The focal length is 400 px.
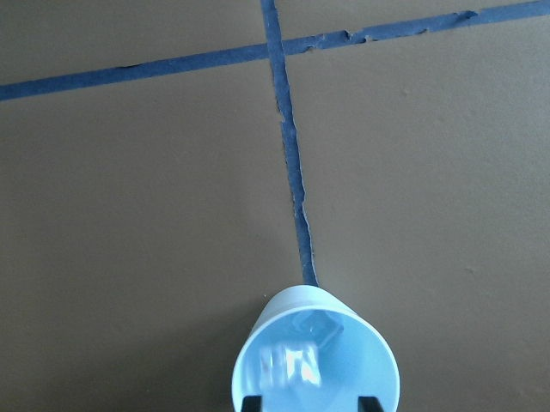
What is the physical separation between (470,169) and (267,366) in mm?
182

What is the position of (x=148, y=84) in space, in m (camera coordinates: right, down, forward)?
(-0.083, -0.078, 0.258)

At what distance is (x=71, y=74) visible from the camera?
257 millimetres

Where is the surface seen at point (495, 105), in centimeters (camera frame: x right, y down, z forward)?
(14.3, -6.5, 26.0)

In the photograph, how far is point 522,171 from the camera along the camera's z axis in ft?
0.86

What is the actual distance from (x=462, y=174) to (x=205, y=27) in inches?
7.61

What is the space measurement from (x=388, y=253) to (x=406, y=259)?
13 millimetres

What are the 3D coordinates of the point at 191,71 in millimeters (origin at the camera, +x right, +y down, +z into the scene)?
(-55, -86, 258)

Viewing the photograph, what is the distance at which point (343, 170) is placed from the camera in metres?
0.26

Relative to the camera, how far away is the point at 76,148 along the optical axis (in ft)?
0.85

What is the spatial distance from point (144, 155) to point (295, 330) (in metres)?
0.15

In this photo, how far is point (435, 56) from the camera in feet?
0.85

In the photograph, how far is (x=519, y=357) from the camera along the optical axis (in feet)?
0.88

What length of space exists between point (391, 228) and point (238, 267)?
0.343 ft

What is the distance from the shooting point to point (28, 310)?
26.4 cm

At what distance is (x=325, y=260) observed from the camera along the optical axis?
10.37 inches

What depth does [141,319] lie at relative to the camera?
265 mm

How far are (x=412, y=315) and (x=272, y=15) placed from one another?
0.22 m
